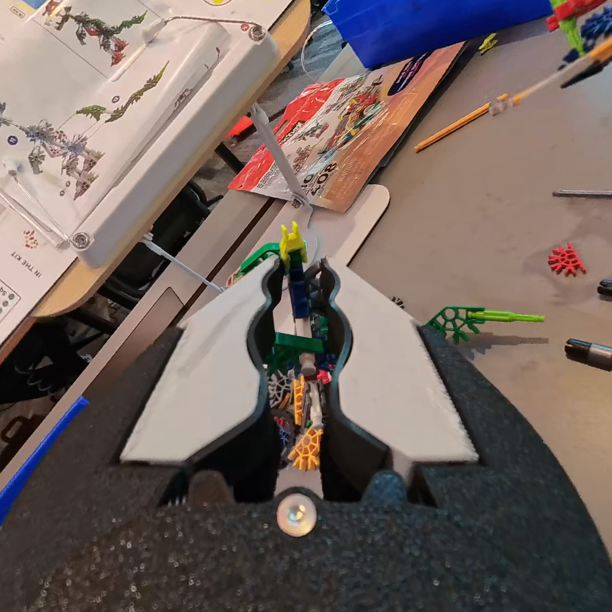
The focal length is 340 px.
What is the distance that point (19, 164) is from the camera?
0.245 metres

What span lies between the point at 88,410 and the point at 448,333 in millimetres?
211

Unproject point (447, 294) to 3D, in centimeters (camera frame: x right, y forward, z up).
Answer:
(10.2, 24.6, 0.9)

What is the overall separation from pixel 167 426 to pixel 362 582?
0.144ft

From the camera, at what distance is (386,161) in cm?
36.5

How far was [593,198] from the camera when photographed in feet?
0.714

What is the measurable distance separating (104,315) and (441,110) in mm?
2733

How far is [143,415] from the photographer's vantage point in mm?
71

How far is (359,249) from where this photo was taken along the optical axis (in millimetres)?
327

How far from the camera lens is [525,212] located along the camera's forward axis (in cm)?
24.1

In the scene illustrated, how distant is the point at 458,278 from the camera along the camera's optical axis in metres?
0.247

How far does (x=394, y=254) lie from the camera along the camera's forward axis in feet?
0.974

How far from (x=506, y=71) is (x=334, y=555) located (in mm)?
431

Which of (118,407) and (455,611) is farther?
(118,407)

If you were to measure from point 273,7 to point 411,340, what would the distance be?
29.8cm

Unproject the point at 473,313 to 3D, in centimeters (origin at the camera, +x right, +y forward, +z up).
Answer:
(10.0, 20.5, -0.4)

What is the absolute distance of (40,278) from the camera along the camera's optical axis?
0.244 m

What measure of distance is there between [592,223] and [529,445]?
21.2 centimetres

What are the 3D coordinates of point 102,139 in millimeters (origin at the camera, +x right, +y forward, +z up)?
(-147, 242, 121)

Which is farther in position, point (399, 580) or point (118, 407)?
point (118, 407)
